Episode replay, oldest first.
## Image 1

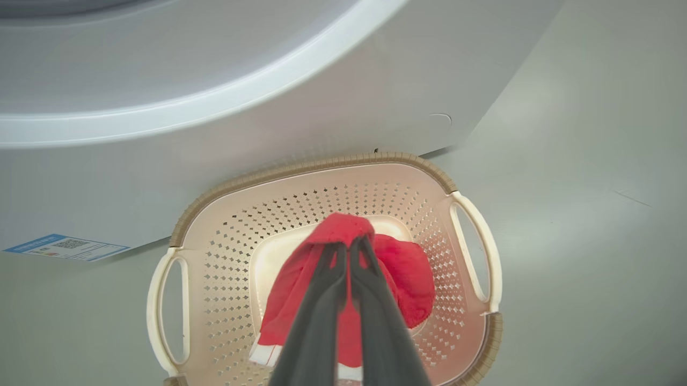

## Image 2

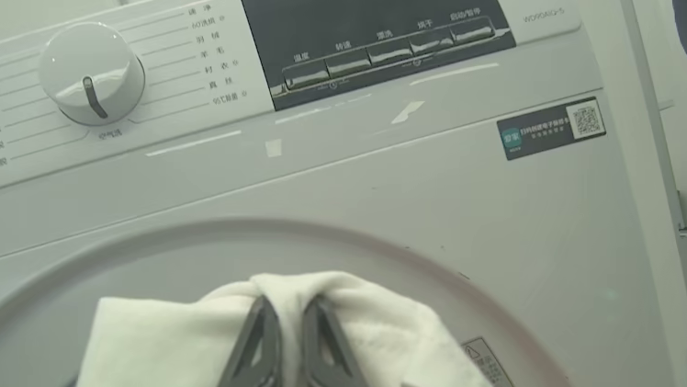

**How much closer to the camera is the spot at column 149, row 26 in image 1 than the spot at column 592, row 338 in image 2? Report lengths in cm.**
12.6 cm

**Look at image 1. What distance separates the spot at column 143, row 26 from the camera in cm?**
~14.1 cm

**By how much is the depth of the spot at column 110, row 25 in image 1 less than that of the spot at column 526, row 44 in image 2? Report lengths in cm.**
13.5 cm

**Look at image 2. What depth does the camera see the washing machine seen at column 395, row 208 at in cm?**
~25.2 cm

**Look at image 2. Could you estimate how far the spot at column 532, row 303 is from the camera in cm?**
~26.2 cm

